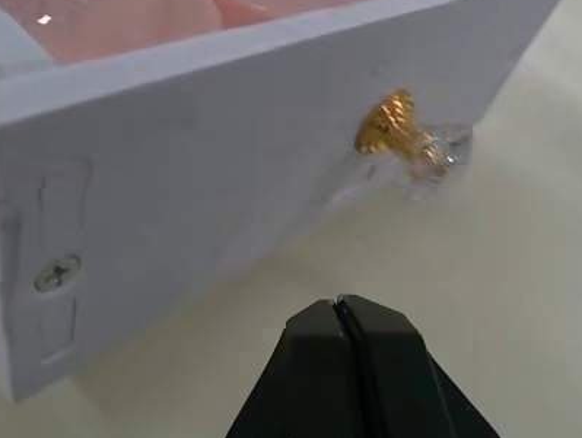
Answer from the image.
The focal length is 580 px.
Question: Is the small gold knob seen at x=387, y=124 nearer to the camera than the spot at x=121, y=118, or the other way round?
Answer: spot at x=121, y=118

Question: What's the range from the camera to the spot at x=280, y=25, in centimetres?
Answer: 8.0

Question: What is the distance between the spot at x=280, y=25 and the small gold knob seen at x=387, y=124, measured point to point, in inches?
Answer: 1.6

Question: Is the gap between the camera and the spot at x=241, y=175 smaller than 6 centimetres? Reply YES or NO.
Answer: NO.

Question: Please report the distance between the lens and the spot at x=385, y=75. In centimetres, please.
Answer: 10.5

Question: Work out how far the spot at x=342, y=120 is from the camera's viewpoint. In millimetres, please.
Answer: 107

